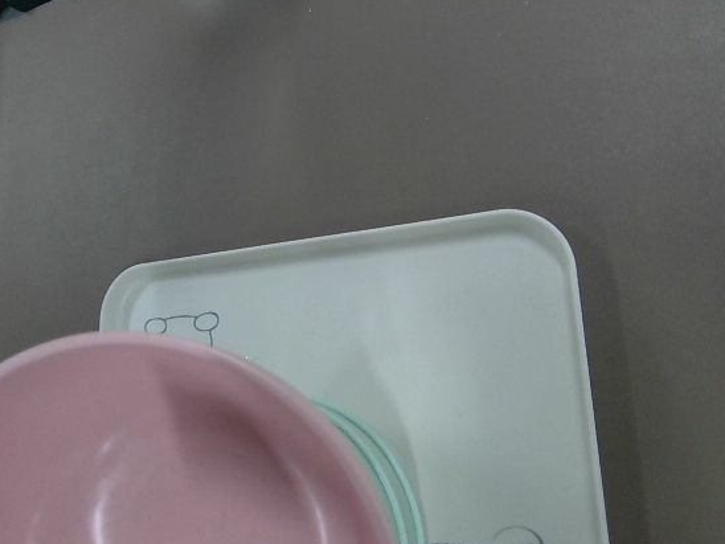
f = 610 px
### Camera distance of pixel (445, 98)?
35.8 cm.

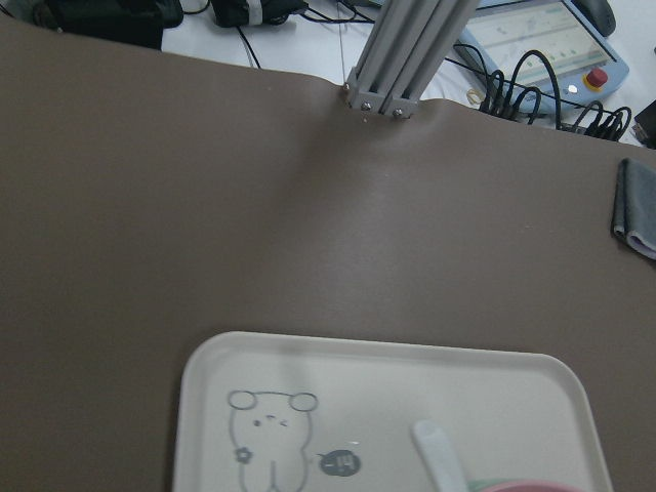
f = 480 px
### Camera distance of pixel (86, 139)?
36.4 cm.

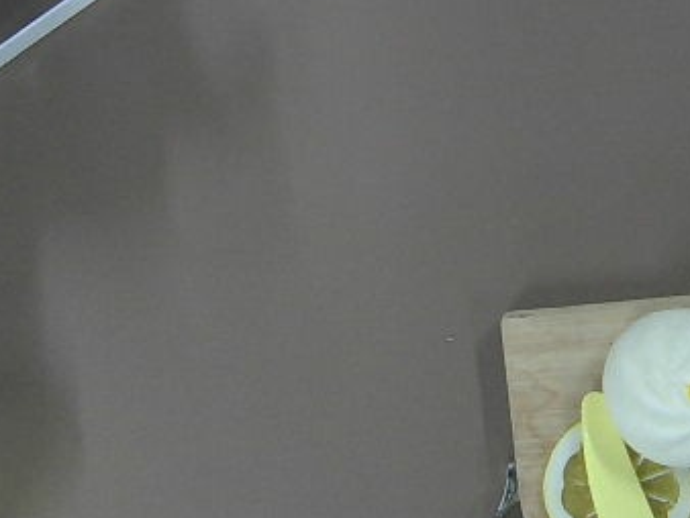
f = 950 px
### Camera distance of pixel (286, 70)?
42.9 cm.

